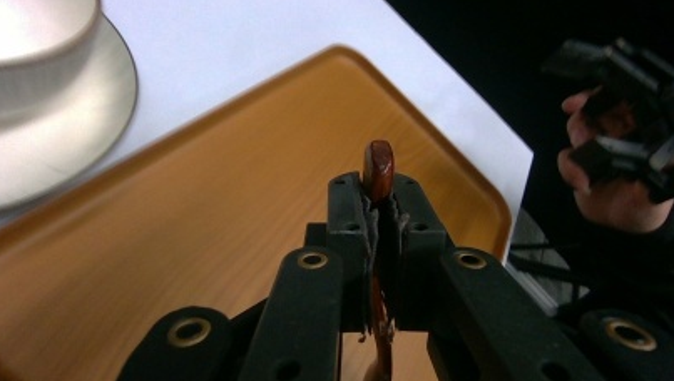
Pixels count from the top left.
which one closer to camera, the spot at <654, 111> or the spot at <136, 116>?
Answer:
spot at <136, 116>
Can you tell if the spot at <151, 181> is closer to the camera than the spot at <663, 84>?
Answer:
Yes.
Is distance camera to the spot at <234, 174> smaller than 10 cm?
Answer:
No.
